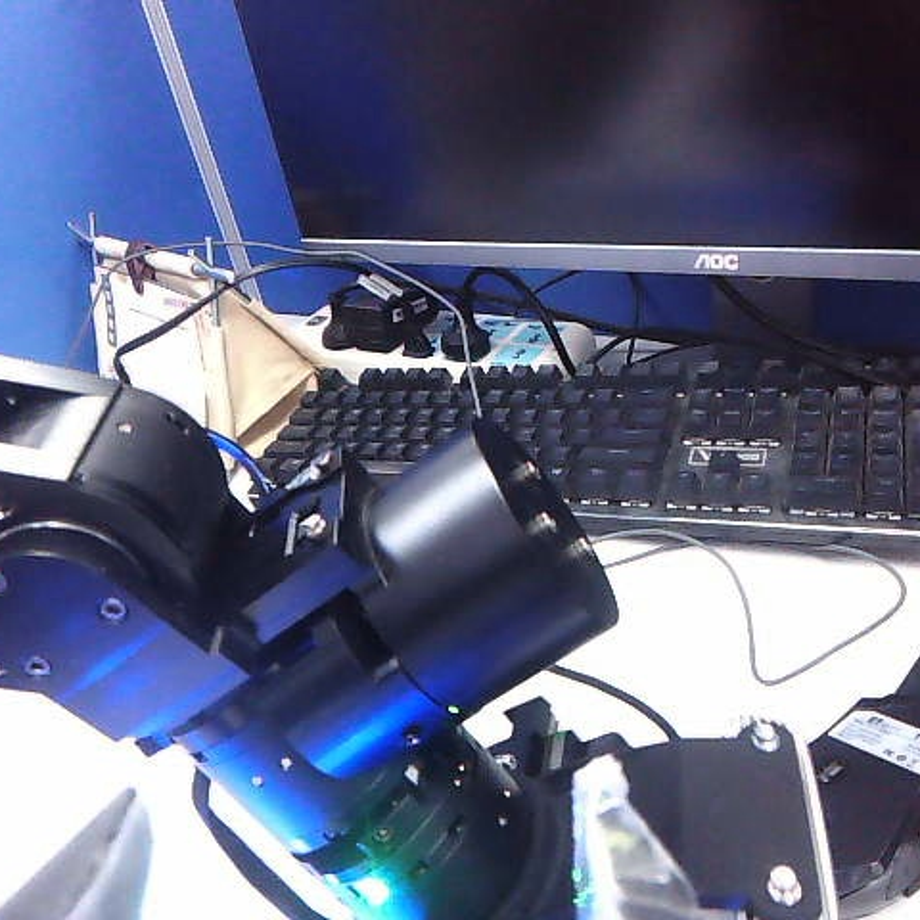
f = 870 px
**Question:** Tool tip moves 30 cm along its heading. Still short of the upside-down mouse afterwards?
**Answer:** no

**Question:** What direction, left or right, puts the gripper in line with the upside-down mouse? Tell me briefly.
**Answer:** My answer: right.

